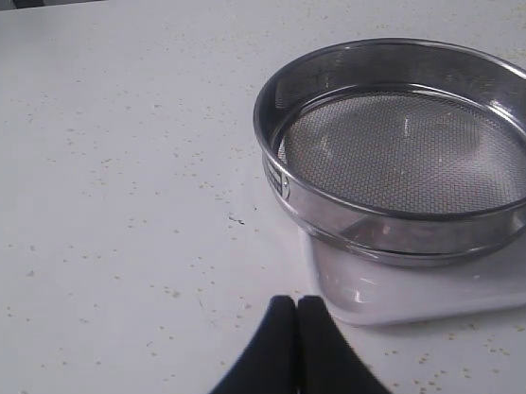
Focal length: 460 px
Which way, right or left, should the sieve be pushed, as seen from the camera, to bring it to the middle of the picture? Left
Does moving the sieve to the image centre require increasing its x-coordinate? No
